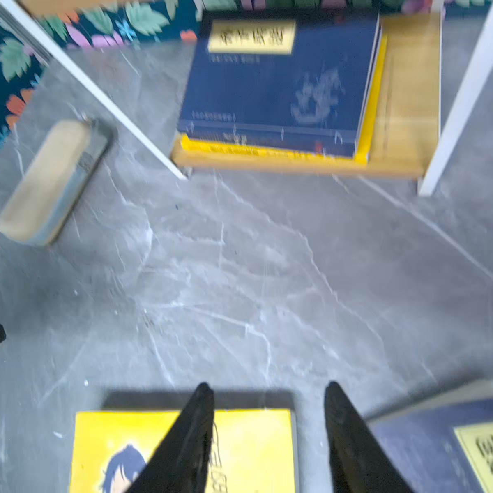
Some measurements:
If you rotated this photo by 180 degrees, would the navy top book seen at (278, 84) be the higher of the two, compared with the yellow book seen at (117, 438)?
no
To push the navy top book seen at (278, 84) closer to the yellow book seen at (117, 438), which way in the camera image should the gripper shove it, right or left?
left
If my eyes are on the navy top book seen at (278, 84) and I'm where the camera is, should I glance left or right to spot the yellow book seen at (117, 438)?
left
